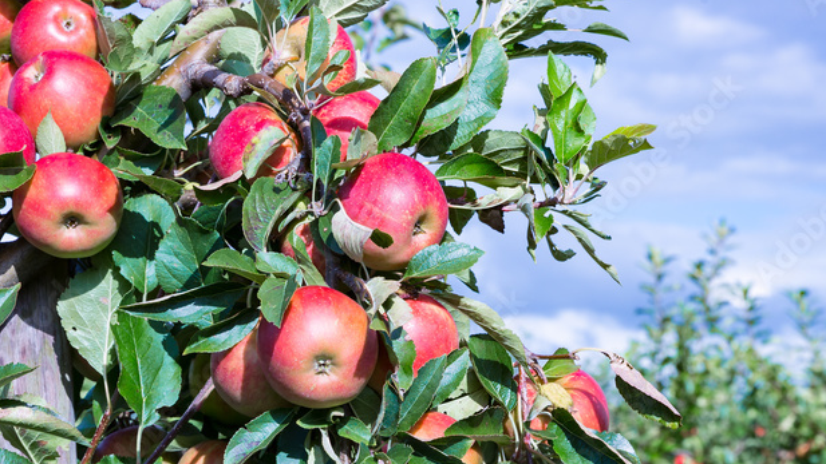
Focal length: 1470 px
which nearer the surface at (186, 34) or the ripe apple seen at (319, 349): the ripe apple seen at (319, 349)
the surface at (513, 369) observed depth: 103.4 cm
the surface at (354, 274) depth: 103.9 cm
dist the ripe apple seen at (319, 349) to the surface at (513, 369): 15.1 cm
